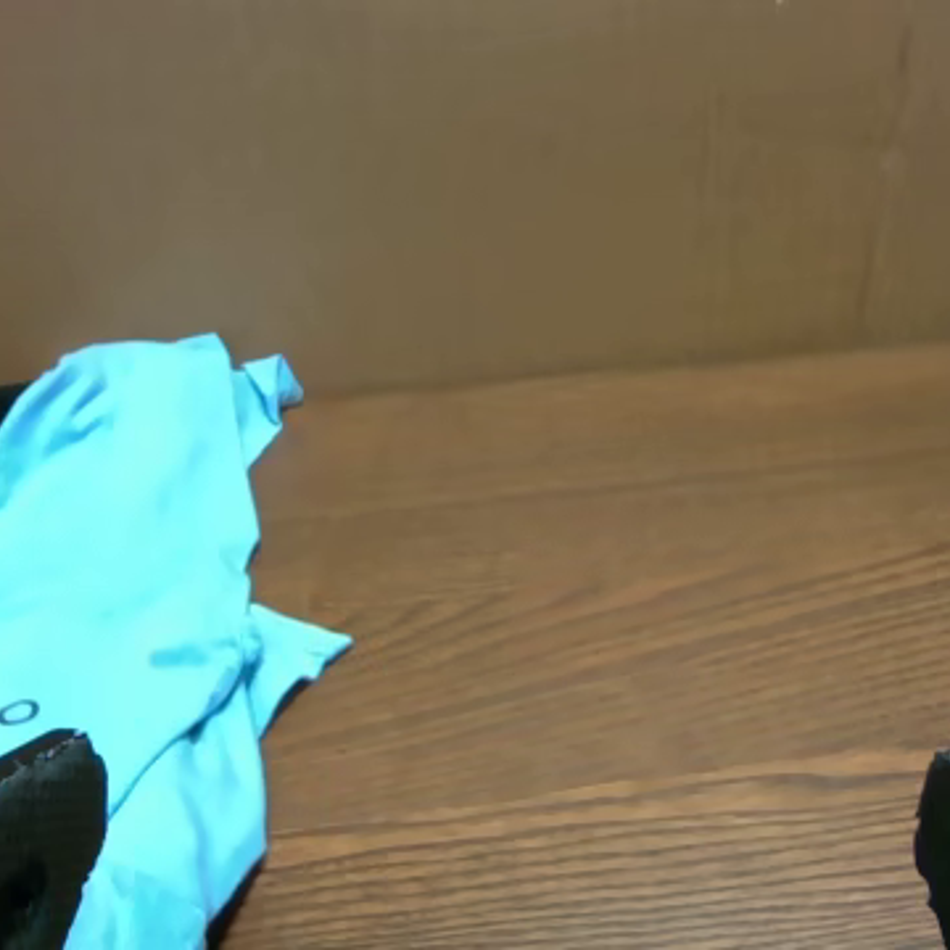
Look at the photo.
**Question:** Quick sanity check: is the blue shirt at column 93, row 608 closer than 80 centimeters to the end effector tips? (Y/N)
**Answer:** Y

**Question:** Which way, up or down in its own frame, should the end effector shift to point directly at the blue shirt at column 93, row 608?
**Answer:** down

